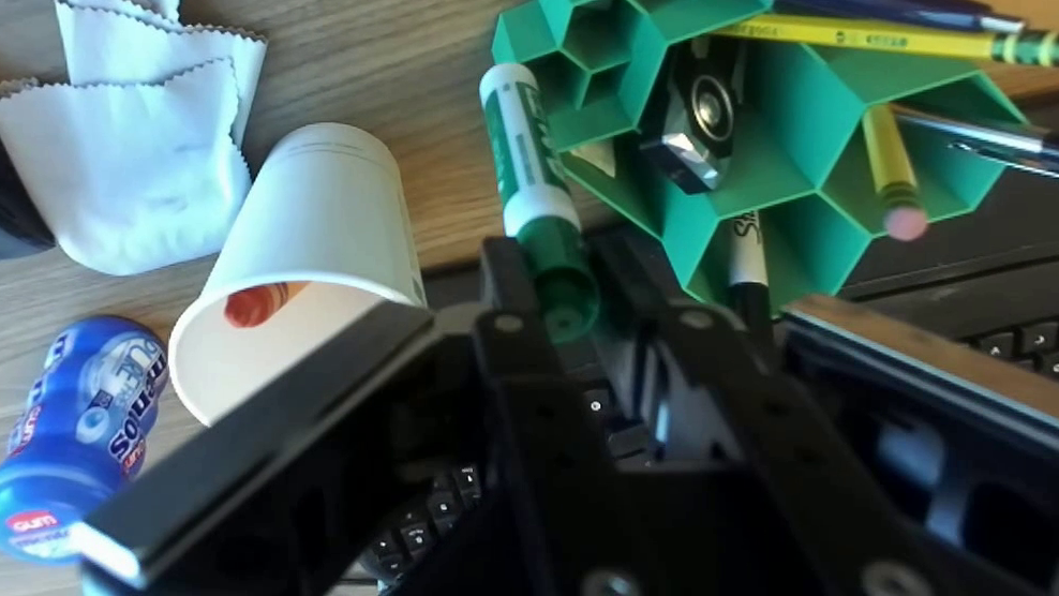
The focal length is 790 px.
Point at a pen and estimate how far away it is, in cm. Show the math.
Location: (527, 145)
Opposite edges: (503, 213), (569, 192)
Span in pixels = sqrt((569 - 503)^2 + (213 - 192)^2) = 69 px
Actual span: about 1.6 cm
Depth = focal length * actual span / span in pixels = 790 * 1.6 / 69 = 18.3 cm
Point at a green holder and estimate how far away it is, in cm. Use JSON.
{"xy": [822, 134], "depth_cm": 22.8}
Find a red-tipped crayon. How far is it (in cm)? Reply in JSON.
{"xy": [258, 302], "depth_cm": 23.3}
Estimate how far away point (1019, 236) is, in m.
0.320
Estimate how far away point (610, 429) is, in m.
0.364
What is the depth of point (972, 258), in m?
0.324
